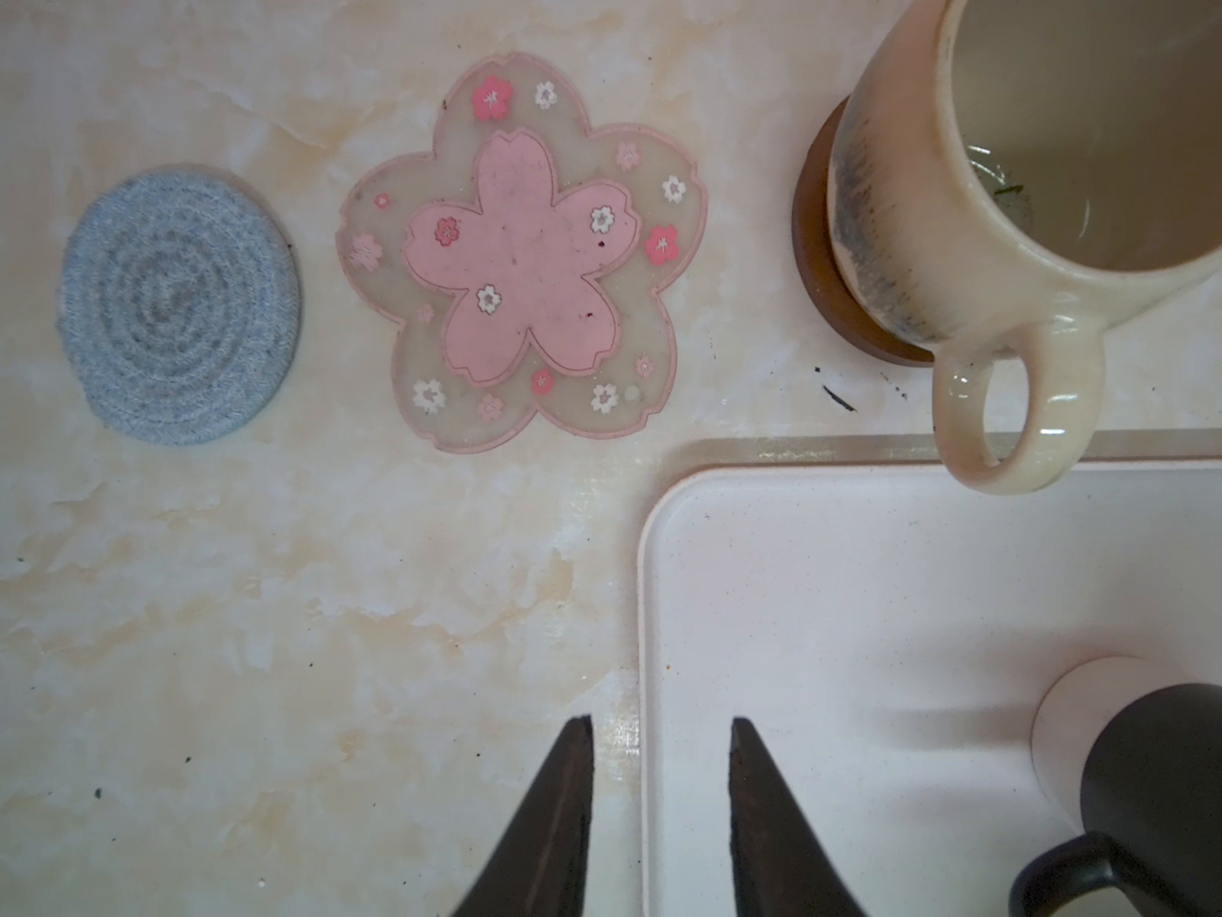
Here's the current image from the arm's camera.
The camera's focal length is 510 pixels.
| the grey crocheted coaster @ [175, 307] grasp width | 4.2 inches |
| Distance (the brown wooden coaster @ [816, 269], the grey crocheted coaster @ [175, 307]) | 10.5 inches |
